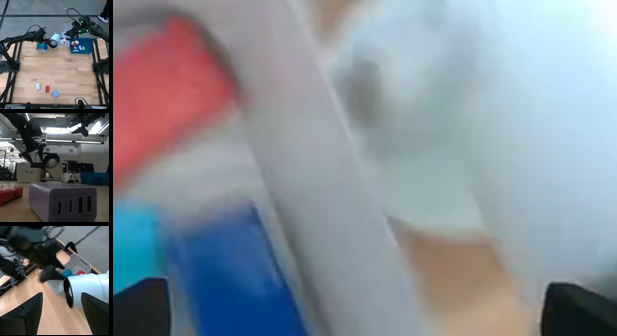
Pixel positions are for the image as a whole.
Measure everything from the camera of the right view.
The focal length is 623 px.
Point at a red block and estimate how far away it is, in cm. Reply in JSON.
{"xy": [133, 106], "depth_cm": 20.3}
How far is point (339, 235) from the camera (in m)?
0.184
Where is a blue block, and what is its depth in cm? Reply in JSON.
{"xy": [240, 307], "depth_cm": 20.9}
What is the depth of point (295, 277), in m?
0.225
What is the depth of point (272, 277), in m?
0.213
